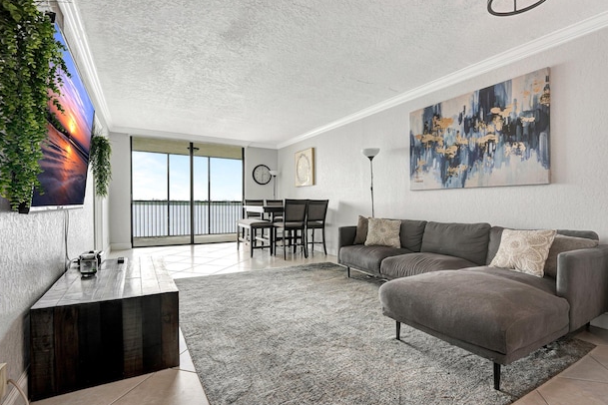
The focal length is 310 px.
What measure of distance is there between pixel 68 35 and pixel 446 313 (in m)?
3.43

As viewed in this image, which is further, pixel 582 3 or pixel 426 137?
pixel 426 137

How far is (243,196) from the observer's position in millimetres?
7830

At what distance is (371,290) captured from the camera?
3.34m

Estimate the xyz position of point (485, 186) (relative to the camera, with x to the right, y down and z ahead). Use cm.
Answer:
(190, -17, 326)

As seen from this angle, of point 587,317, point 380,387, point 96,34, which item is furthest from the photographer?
point 96,34

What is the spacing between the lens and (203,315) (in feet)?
8.60

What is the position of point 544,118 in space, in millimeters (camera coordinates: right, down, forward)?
(2155, -756, 2782)

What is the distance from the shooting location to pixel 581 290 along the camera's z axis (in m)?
1.96

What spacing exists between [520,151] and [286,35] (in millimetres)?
2425

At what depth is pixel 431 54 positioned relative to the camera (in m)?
3.08

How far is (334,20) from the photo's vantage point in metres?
2.49

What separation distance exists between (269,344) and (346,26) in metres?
2.54

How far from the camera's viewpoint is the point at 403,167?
427 centimetres

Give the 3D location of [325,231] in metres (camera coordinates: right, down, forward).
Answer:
(0.42, 0.56, 5.97)

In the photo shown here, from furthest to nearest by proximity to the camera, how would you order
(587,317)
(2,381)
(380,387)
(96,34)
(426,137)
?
1. (426,137)
2. (96,34)
3. (587,317)
4. (380,387)
5. (2,381)

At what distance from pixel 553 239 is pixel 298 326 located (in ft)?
6.68

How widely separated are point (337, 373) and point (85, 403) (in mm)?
1265

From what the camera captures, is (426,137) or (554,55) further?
(426,137)

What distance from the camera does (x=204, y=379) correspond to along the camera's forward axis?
5.58 feet

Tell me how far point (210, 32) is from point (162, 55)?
747 mm

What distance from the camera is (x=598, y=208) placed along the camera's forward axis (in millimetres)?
2467
